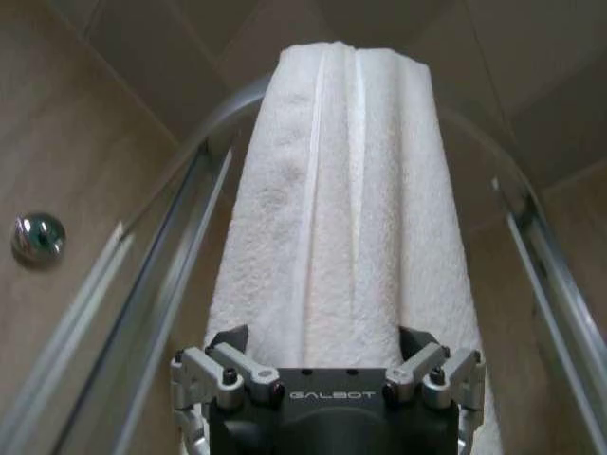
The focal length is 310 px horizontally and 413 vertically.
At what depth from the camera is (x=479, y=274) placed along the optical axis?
39.61 inches

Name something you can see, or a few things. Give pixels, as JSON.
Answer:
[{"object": "towel", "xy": [341, 199]}]

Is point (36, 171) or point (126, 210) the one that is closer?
point (36, 171)

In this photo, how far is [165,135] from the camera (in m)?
1.054

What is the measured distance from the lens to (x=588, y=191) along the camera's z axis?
0.899m

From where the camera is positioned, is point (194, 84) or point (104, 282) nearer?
point (104, 282)

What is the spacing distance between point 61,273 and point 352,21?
84.4 centimetres

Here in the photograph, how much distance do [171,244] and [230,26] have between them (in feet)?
1.935

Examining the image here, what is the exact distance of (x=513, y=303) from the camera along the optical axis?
35.62 inches

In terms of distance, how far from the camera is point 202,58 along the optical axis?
0.913 m

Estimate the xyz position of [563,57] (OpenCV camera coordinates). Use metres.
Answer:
(0.661, -0.334, 0.783)

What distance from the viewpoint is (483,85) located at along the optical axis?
844 millimetres

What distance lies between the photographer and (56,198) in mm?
749

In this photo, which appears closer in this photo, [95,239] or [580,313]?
[580,313]

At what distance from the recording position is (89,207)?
0.799 m

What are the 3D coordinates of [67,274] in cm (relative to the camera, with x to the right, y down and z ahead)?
(-54.9, 7.4, 71.3)

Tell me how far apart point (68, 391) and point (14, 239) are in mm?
275

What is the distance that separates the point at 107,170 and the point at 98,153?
0.042 metres
